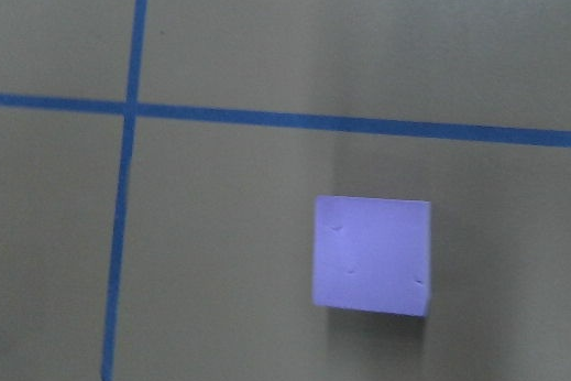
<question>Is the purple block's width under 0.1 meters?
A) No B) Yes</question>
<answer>B</answer>
